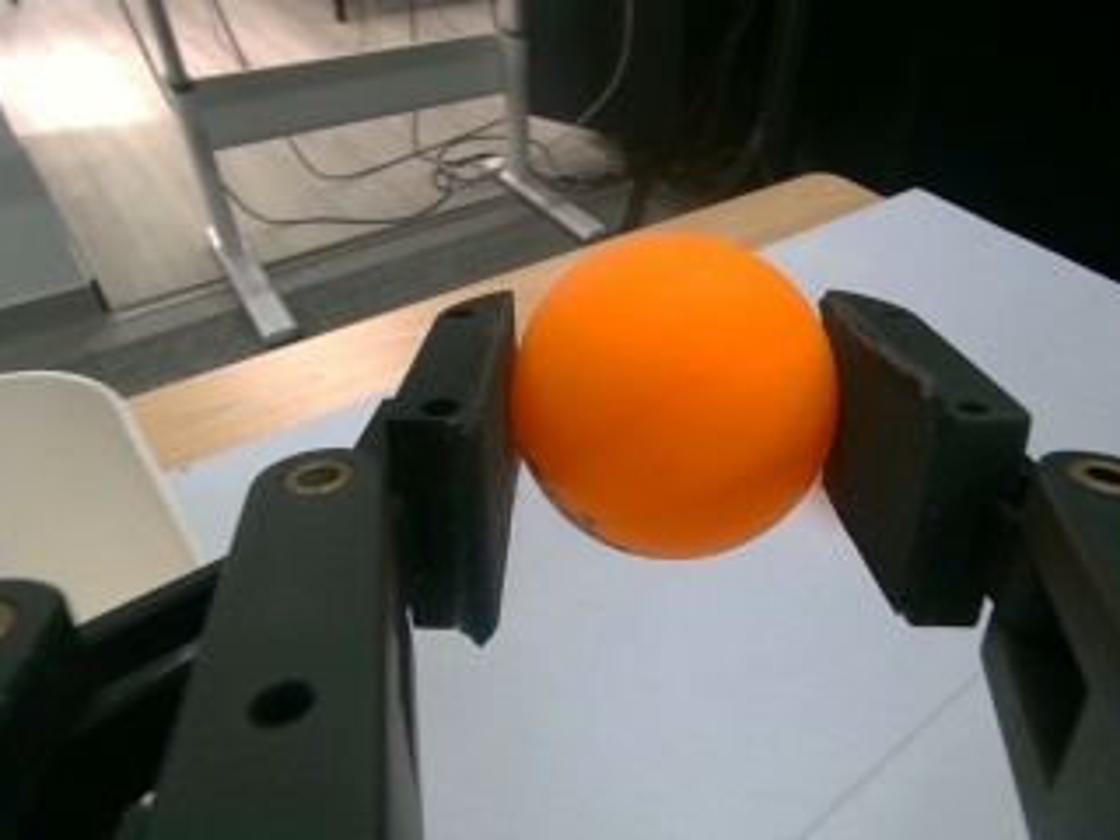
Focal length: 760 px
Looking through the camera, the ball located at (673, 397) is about 95 mm away.
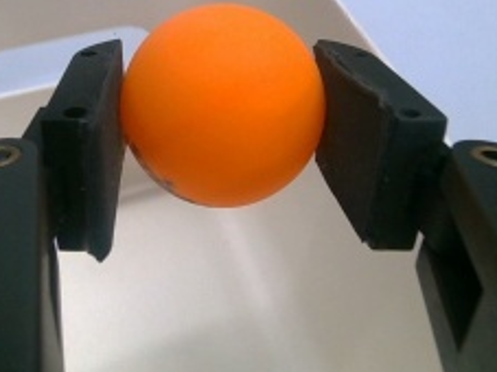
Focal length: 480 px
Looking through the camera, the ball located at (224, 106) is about 95 mm away.
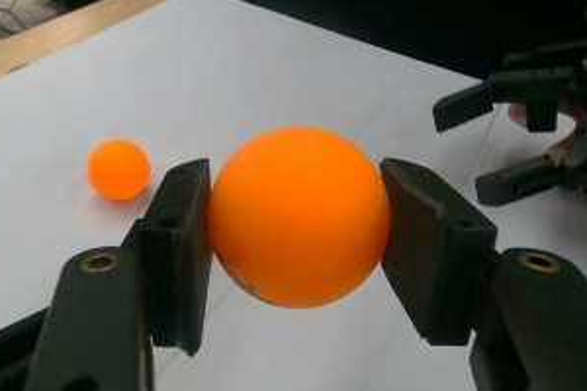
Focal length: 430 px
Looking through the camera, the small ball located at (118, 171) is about 264 mm away.
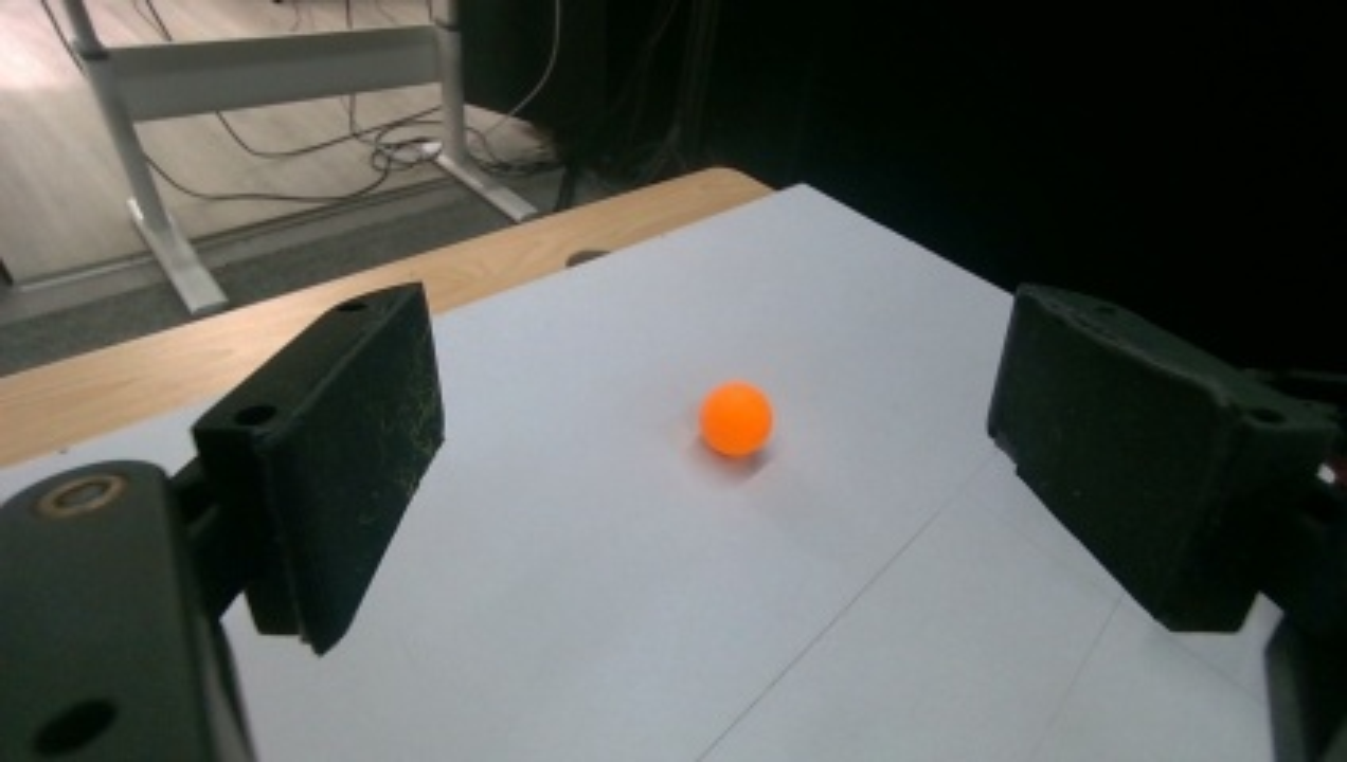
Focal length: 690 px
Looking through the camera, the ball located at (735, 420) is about 363 mm away.
